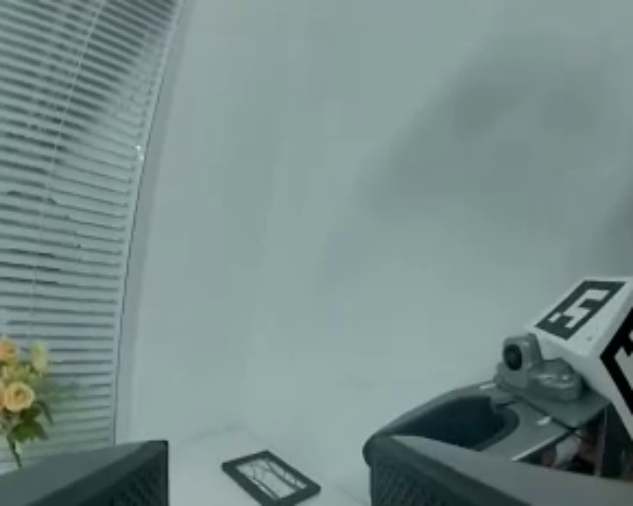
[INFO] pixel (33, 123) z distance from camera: 41.6 centimeters
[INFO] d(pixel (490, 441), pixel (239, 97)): 76.5 centimeters
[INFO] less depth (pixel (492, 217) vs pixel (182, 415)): pixel (492, 217)
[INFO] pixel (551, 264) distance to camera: 40.5 centimeters
